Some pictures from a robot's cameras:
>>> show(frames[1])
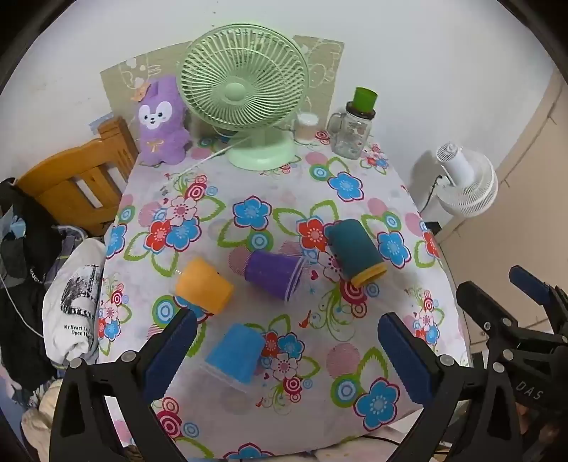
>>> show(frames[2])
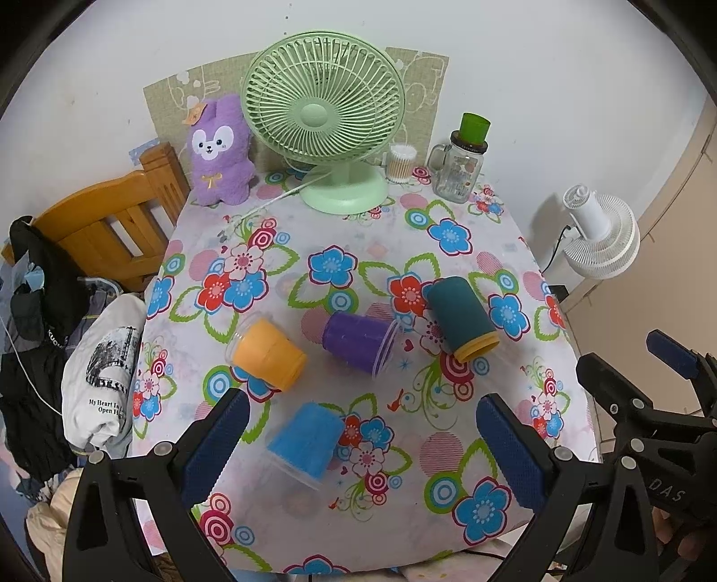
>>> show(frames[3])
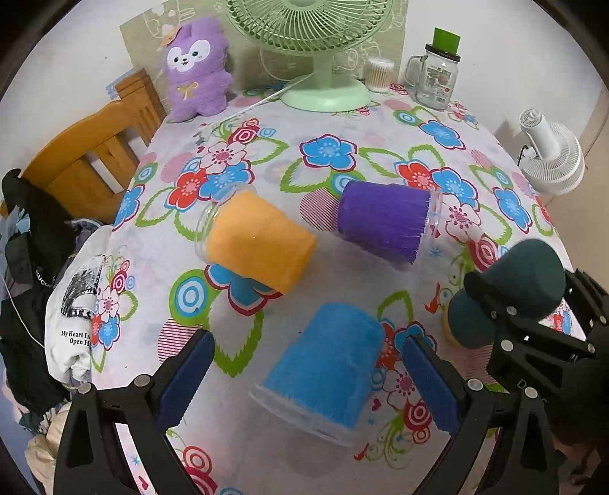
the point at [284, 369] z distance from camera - 13 centimetres
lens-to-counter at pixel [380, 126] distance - 31 centimetres
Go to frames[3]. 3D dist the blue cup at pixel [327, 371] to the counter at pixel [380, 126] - 35 centimetres
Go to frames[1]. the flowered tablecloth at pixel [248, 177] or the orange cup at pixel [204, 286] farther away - the flowered tablecloth
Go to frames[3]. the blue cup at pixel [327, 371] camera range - 12 centimetres
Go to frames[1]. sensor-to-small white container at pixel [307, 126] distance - 48 centimetres
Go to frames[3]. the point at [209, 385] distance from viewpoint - 17 centimetres
